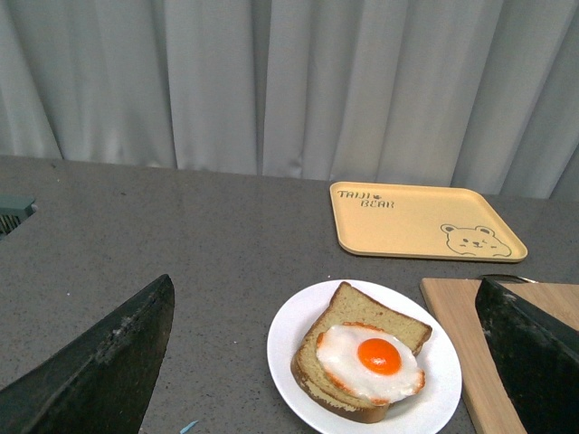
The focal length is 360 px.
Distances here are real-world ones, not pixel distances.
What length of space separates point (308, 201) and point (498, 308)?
0.612 metres

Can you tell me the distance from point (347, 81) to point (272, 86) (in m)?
0.137

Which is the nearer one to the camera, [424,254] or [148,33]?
[424,254]

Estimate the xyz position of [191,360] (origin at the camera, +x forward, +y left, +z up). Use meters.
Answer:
(0.388, 0.105, -0.149)

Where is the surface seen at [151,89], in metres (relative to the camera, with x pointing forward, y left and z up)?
(0.693, 0.265, 0.256)

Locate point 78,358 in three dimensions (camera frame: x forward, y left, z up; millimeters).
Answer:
(67, 39, -25)

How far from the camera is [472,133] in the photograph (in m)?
0.721

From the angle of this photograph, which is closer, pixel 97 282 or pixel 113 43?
pixel 97 282

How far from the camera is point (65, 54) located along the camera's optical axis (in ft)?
2.211

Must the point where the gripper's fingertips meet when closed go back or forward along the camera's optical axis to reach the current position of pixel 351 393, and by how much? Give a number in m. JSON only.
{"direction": "forward", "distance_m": 0.219}

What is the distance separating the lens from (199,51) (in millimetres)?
639

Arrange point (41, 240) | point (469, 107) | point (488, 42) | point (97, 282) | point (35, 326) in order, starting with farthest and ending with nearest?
1. point (469, 107)
2. point (488, 42)
3. point (41, 240)
4. point (97, 282)
5. point (35, 326)

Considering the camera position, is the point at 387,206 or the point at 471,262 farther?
the point at 387,206

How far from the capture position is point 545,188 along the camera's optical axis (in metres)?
0.756

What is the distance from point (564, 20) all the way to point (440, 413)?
0.646 m

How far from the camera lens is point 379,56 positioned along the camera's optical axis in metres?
0.619

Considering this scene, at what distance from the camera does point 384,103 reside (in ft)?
2.187

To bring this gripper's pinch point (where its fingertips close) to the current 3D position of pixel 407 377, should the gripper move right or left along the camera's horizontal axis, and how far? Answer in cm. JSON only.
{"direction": "right", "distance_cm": 10.2}

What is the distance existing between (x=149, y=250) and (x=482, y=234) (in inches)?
21.92

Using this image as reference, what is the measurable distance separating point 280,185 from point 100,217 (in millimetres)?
337

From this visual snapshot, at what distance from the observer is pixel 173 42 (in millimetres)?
631

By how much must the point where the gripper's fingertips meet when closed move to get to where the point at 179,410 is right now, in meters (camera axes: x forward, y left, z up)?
(0.239, 0.113, -0.157)

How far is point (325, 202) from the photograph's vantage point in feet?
2.289

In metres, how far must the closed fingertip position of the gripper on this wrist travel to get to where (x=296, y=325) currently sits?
0.313

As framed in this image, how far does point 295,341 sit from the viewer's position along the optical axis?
1.266 ft

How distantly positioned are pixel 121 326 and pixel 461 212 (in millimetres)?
717

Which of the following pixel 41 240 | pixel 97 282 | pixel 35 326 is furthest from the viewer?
pixel 41 240
